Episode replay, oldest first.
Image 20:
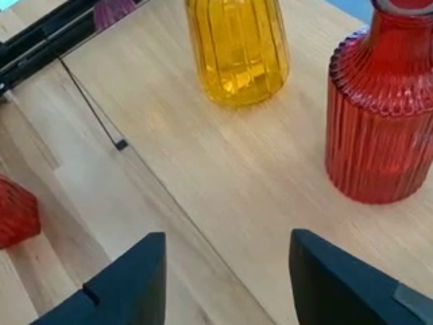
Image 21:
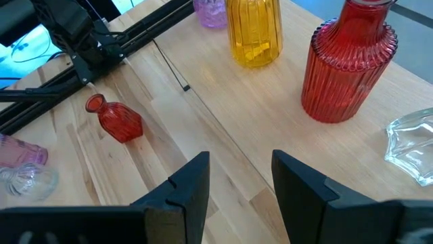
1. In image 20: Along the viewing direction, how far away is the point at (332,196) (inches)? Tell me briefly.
Somewhere near 10.7 inches.
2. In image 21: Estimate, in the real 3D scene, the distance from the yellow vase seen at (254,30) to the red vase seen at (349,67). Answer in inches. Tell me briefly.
Straight line: 4.3 inches.
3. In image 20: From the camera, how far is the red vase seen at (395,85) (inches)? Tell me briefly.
7.7 inches.
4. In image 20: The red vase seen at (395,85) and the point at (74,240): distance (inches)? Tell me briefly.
The distance is about 14.4 inches.
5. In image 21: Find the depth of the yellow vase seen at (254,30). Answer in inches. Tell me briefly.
The yellow vase seen at (254,30) sits about 9.1 inches away.
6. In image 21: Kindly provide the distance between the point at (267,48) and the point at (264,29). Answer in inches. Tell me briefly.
roughly 1.0 inches
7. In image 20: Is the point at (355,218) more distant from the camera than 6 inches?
Yes.
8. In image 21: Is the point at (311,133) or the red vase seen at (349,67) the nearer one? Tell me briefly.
The red vase seen at (349,67) is nearer.
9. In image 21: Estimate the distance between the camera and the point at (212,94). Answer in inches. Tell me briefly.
Around 11.1 inches.
